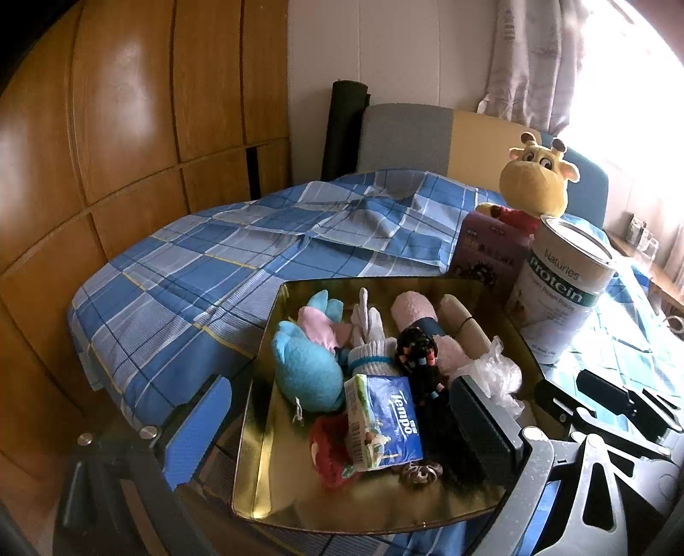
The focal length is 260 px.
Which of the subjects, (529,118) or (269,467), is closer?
(269,467)

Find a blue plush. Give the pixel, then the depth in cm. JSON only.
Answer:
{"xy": [306, 372], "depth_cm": 20.9}

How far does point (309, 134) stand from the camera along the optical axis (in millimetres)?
1245

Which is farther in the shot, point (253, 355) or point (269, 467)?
point (253, 355)

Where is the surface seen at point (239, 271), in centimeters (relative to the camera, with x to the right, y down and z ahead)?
(-17.9, -4.9, 44.7)

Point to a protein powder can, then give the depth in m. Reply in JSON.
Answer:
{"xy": [560, 291], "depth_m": 0.218}

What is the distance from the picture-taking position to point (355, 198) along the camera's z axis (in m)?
0.728

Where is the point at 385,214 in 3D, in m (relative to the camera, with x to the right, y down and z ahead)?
(0.114, -0.204, 0.612)

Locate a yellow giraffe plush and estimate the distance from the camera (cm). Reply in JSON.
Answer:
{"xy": [534, 180], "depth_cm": 24.7}

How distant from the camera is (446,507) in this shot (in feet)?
0.505

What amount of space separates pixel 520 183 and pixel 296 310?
35.5 cm

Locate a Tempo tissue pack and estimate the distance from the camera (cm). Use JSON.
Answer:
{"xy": [382, 421], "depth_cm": 17.2}

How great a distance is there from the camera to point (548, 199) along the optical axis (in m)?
0.244

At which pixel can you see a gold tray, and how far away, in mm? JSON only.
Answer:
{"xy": [265, 483], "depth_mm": 179}

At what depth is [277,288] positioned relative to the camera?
0.405 metres

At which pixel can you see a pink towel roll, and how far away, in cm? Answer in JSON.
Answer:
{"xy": [412, 312], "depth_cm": 28.6}

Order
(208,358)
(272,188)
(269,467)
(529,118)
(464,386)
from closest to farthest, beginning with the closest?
1. (464,386)
2. (269,467)
3. (208,358)
4. (529,118)
5. (272,188)

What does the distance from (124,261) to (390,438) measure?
72.3cm

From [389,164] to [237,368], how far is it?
3.144 feet

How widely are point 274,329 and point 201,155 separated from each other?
91.0 cm

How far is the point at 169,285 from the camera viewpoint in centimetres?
41.8

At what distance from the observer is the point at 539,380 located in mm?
197

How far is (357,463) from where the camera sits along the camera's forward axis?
161 millimetres
